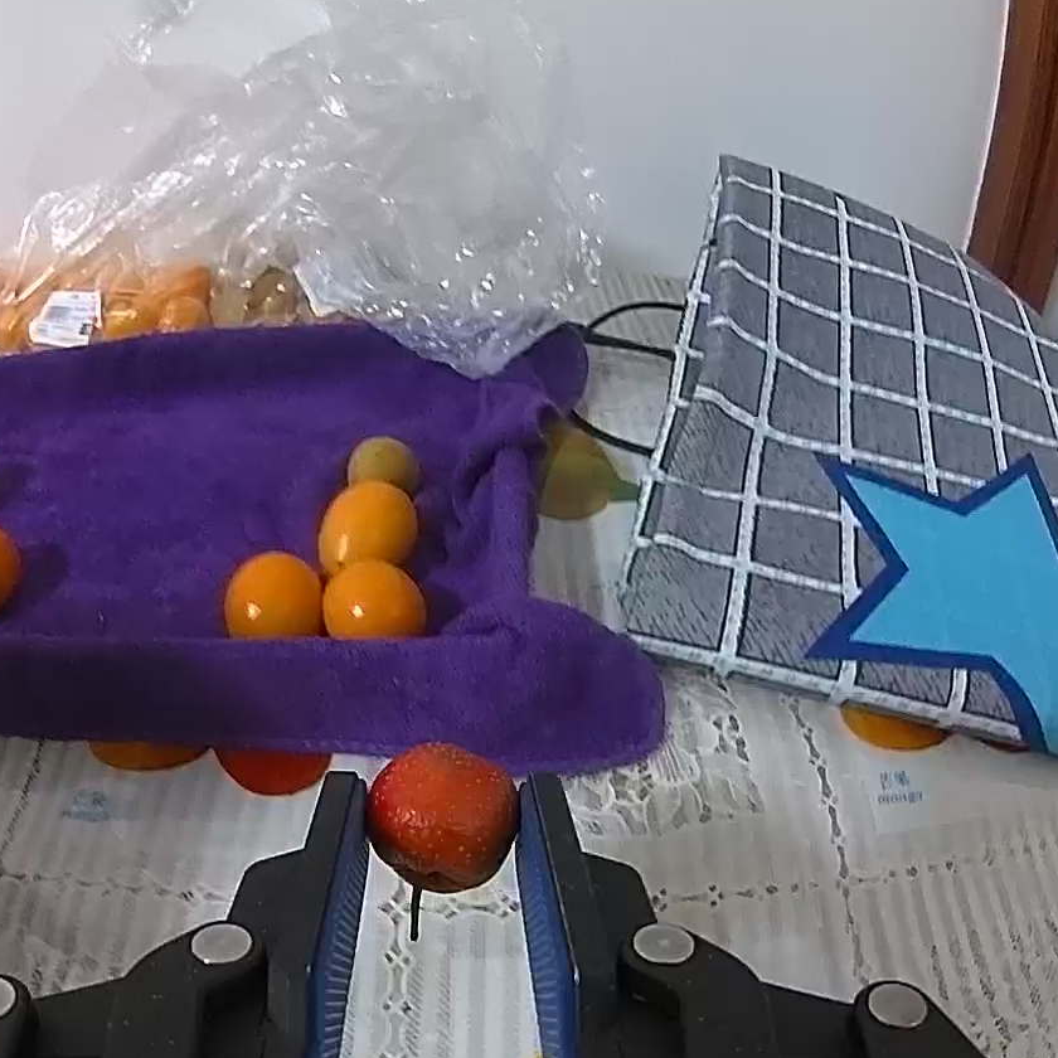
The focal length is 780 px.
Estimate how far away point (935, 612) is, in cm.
22.5
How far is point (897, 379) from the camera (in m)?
0.304
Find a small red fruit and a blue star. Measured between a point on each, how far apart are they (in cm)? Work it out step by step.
Small red fruit: at (442, 809), depth ≈ 11.1 cm
Blue star: at (981, 581), depth ≈ 23.4 cm
Gap across the image ≈ 20.1 cm
Depth gap = 23.4 − 11.1 = 12.3 cm
Total distance = √(gap across the image² + depth gap²) = √(20.1² + 12.3²) = 23.6 cm
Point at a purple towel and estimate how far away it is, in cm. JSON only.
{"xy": [149, 467], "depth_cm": 32.8}
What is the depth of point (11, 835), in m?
0.205
